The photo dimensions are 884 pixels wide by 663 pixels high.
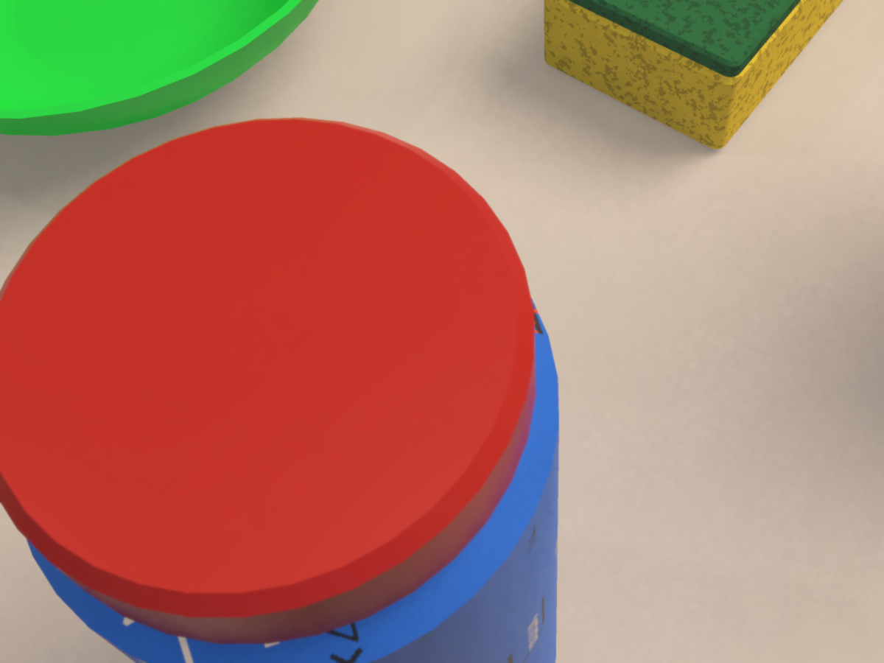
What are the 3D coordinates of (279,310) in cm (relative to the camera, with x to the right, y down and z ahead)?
(-1.9, -0.2, 13.5)

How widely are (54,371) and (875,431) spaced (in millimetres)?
215

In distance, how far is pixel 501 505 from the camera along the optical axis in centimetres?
13.8

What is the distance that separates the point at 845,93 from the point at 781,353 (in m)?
0.092

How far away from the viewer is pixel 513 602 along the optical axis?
156 millimetres

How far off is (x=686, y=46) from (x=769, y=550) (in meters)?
0.133

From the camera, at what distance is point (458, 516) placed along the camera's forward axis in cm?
12.3

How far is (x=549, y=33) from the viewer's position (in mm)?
336

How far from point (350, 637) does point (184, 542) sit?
0.079 feet

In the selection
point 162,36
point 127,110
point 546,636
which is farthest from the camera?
point 162,36

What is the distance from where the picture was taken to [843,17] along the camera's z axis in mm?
350

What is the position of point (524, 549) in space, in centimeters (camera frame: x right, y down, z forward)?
(1.1, 2.8, 14.6)

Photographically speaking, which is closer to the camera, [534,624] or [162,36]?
[534,624]

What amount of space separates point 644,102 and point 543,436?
209 mm

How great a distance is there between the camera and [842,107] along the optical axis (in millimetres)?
333

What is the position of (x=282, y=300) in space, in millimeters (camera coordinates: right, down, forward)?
(-19, -4, 136)

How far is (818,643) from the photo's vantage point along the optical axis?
0.849 ft

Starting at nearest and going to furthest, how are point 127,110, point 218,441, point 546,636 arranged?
1. point 218,441
2. point 546,636
3. point 127,110

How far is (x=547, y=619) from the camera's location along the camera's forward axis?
198 millimetres

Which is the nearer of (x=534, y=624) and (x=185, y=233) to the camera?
(x=185, y=233)

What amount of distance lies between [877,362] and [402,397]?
201mm

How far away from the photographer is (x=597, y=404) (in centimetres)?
29.3
